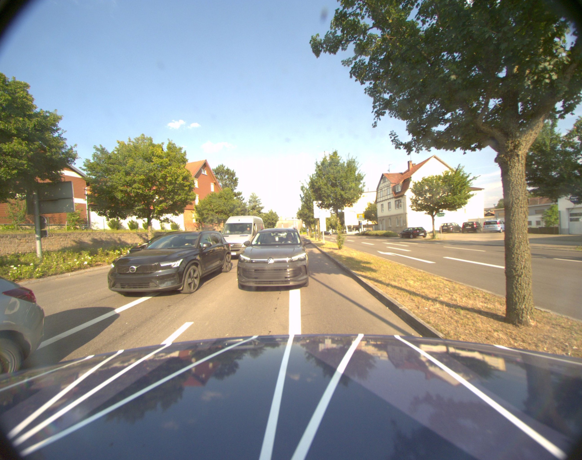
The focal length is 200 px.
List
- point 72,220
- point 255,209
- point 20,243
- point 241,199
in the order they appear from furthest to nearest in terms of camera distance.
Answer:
1. point 255,209
2. point 241,199
3. point 72,220
4. point 20,243

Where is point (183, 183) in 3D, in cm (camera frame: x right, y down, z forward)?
(-825, -373, 1553)

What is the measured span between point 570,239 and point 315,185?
1988 cm

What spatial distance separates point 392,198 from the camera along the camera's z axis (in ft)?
122

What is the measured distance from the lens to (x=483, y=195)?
67.7m

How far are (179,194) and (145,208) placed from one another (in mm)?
2428

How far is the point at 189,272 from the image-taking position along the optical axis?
539 centimetres

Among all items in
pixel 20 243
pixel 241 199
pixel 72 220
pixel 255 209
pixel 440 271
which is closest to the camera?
pixel 440 271

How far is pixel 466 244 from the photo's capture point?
1694 centimetres

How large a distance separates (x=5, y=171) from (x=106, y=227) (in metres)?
18.9

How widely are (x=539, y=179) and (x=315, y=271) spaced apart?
50.4ft

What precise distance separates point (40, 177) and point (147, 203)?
6764mm

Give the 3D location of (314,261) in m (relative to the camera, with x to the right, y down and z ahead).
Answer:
(1.18, 1.54, 10.89)

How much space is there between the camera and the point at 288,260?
193 inches

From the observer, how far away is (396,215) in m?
36.0

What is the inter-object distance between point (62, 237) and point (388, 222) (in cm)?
4339

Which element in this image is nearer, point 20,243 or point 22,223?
point 20,243

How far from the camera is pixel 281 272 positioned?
462cm

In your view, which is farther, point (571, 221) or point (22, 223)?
point (571, 221)

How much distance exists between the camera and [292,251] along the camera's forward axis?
579cm

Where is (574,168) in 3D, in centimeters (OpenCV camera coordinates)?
(1557, -351, 1125)

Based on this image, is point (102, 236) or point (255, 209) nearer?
point (102, 236)

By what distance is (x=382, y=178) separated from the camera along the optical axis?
40.3 meters
